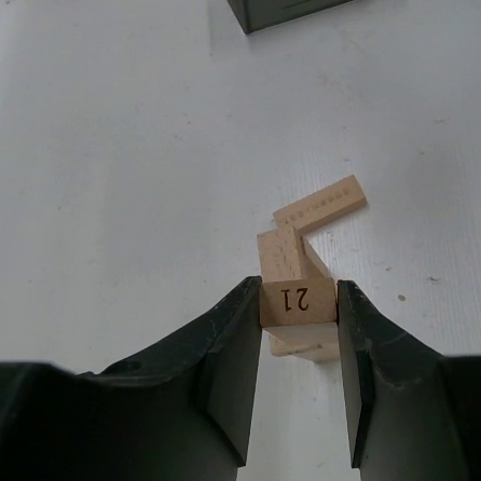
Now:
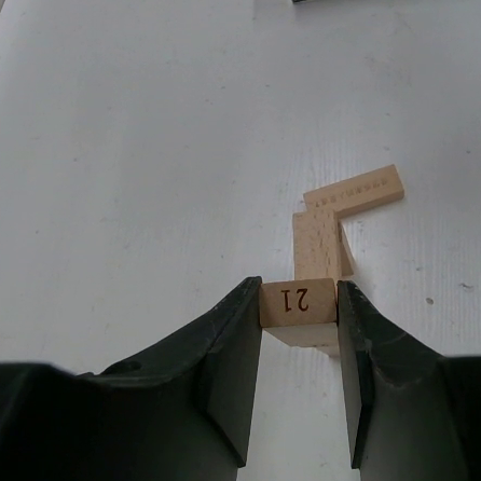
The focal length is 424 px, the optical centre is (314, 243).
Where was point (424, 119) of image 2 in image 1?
[378, 128]
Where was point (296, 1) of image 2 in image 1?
[248, 33]
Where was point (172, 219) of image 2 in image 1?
[155, 252]
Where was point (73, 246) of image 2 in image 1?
[66, 290]
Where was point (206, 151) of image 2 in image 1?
[180, 184]
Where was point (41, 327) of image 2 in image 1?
hidden
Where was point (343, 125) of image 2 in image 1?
[304, 143]
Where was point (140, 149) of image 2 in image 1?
[119, 190]
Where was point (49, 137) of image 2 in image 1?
[32, 190]
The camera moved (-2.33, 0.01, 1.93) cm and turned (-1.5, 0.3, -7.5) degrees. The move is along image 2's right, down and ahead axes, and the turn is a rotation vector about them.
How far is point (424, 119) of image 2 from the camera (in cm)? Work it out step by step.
Match in image 1: (378, 128)
Lens distortion: small
Without the rotation = (378, 128) rotated by (1.5, -0.3, 7.5) degrees = (391, 125)
Disparity in x = 391 - 424 = -33 px
Pixels from centre = 391 - 314 = 77 px
Depth = (focal length × move right - pixels from centre × move ahead) / disparity = (424 × (-2.33) - 77 × 1.93) / (-33) = (-987.92 - 148.61) / (-33) = -1136.53 / (-33) = 34.4 cm
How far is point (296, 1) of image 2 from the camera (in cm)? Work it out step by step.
Match in image 1: (248, 33)
Lens distortion: small
Without the rotation = (248, 33) rotated by (1.5, -0.3, 7.5) degrees = (274, 12)
Disparity in x = 274 - 296 = -22 px
Pixels from centre = 274 - 314 = -40 px
Depth = (focal length × move right - pixels from centre × move ahead) / disparity = (424 × (-2.33) - (-40) × 1.93) / (-22) = (-987.92 - (-77.2)) / (-22) = -910.72 / (-22) = 41.4 cm
